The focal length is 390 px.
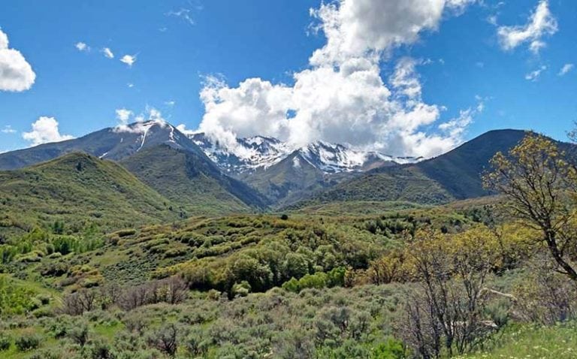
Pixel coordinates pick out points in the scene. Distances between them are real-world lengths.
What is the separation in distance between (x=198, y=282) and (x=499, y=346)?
176 feet

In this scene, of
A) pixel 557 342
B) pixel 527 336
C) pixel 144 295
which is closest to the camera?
pixel 557 342

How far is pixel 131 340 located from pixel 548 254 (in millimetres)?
23252

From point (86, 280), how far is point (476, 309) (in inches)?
2858

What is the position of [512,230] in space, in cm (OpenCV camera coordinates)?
(1307, 296, 2262)

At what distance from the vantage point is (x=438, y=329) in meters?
15.6

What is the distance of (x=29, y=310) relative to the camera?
162 feet

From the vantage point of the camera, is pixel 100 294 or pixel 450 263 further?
pixel 100 294

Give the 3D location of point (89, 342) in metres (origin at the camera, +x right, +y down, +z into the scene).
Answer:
(-11.58, 9.48, 22.55)

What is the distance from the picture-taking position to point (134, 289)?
46469 millimetres

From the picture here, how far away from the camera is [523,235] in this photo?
19281 mm

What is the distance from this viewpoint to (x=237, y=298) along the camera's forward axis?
44.9 m

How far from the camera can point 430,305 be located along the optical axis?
15.7m

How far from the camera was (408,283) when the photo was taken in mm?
26469

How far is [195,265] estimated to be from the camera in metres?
69.3

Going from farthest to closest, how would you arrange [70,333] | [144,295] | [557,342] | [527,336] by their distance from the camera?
[144,295] > [70,333] > [527,336] > [557,342]

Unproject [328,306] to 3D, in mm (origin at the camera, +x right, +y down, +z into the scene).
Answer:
(2901, 9138, 27938)

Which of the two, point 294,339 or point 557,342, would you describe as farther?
point 294,339

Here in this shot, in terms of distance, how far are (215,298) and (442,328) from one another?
4186 centimetres

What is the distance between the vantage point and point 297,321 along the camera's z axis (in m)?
24.1

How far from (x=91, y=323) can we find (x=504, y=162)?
30429mm

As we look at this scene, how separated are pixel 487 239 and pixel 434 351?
18.6 ft

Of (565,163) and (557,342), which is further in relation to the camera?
(565,163)
